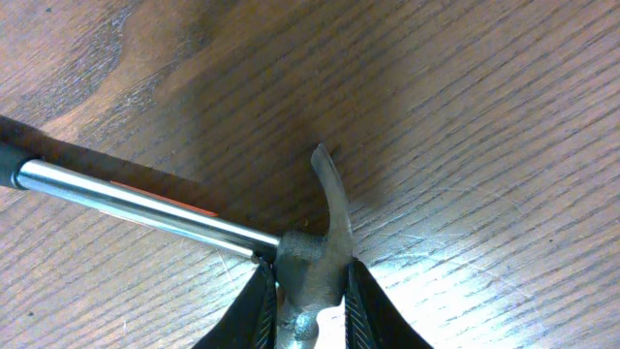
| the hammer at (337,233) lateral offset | 0.009 m right |
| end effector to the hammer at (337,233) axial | 0.006 m |
